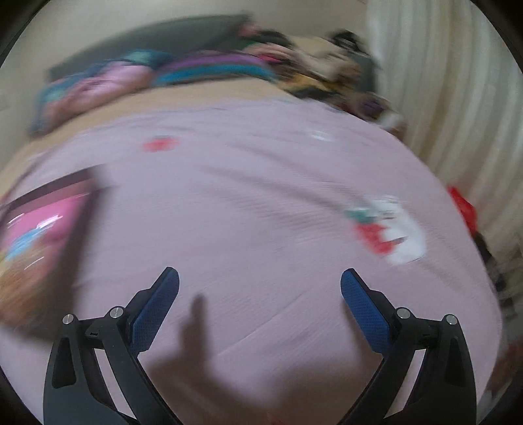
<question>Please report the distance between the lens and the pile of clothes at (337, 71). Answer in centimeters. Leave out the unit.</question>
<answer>115</answer>
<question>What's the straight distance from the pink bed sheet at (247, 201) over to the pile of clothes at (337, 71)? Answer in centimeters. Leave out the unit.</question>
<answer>155</answer>
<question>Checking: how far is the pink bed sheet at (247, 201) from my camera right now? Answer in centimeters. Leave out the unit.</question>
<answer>20</answer>
